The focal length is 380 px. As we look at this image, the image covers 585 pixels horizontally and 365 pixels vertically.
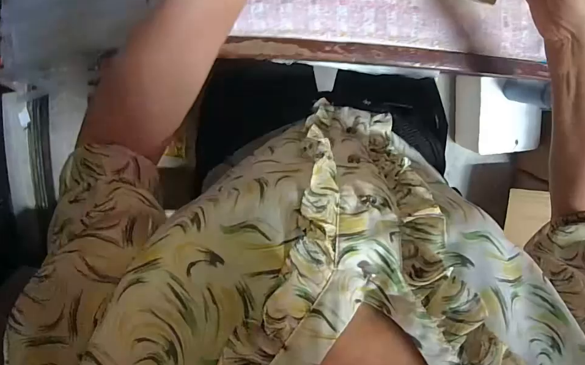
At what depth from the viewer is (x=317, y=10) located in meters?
0.36

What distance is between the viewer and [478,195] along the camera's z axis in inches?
44.68

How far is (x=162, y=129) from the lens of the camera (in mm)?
305

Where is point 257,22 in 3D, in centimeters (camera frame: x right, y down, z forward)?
(-3.8, -16.0, 35.6)

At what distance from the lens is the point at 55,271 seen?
0.20 metres

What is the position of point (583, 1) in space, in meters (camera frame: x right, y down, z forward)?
(0.217, -0.126, 0.194)

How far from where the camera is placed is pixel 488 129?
966mm

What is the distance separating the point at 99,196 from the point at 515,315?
297 mm

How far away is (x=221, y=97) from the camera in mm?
552

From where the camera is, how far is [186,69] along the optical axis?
0.29m

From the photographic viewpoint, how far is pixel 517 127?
38.05 inches

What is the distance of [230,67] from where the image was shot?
540 mm

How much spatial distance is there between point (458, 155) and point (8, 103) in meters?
1.43

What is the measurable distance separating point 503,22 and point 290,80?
1.098 feet

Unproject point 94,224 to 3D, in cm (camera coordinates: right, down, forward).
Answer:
(-13.4, 3.4, 23.2)
